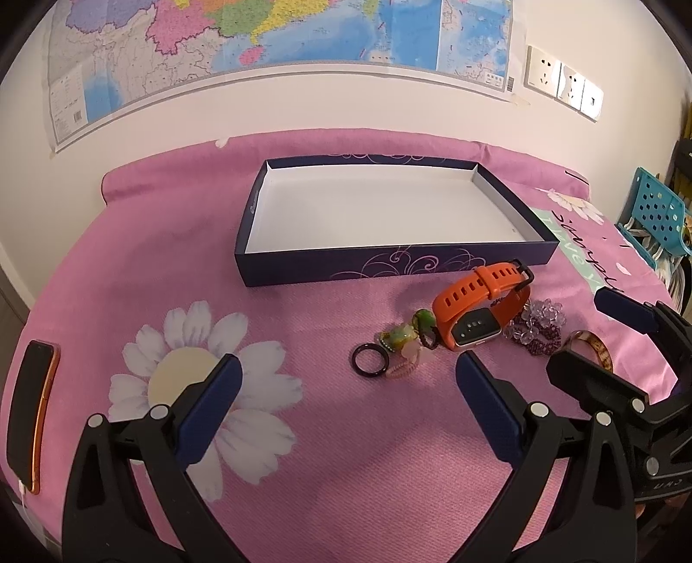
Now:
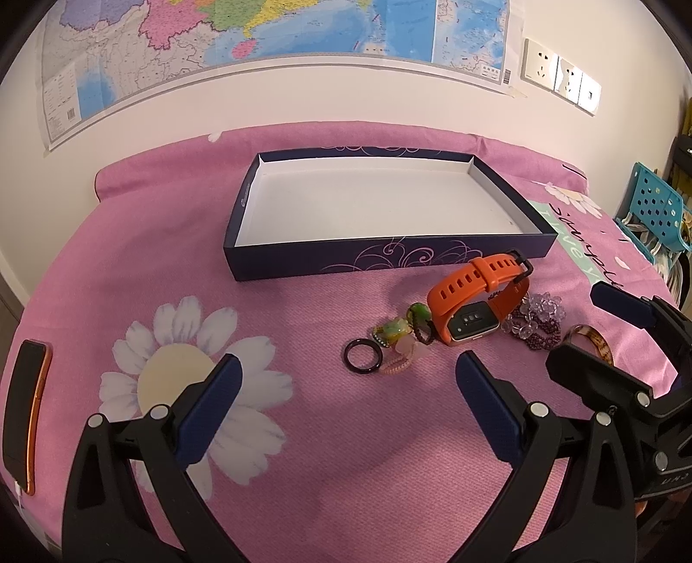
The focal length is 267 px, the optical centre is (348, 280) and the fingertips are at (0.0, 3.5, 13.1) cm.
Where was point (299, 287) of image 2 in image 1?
[308, 294]
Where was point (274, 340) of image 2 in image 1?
[285, 345]
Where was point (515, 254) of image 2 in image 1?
[517, 263]
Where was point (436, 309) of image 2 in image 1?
[441, 316]
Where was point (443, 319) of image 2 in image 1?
[448, 325]
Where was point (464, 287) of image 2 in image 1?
[467, 295]
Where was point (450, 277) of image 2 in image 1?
[454, 285]
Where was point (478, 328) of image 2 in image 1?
[480, 334]
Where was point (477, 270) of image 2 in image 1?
[480, 278]
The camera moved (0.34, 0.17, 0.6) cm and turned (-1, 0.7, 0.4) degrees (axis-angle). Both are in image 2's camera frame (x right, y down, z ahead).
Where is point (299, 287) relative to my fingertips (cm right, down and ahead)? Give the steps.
Same point in image 1: (308, 294)
Lens distortion: small
Without the rotation = (308, 294) rotated by (1, -0.7, -0.4) degrees = (305, 290)
Disparity in x = 305 - 299 = 6 px, too small to triangulate
Estimated depth ~ 18.6 cm
Right of the camera = (x - centre x) * depth / focal length = (299 - 348) * 18.6 / 267 = -3.4 cm
Down from the camera = (y - centre y) * depth / focal length = (287 - 280) * 18.6 / 267 = 0.5 cm
Offset = (right, down, depth) - fingertips = (-3.4, 0.5, 18.6) - (0.0, 3.5, 13.1) = (-3.4, -3.0, 5.5) cm
Between the fingers? no
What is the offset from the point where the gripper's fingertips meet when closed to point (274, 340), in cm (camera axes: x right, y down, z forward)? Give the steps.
Same point in image 1: (285, 345)
Lens distortion: small
Without the rotation = (285, 345) rotated by (1, -0.7, -0.4) degrees = (282, 341)
Disparity in x = 282 - 274 = 8 px, too small to triangulate
Estimated depth ~ 15.5 cm
Right of the camera ~ -4.5 cm
Down from the camera ~ 3.7 cm
Offset = (right, down, depth) - fingertips = (-4.5, 3.7, 15.5) - (0.0, 3.5, 13.1) = (-4.5, 0.2, 2.4) cm
Between the fingers? no
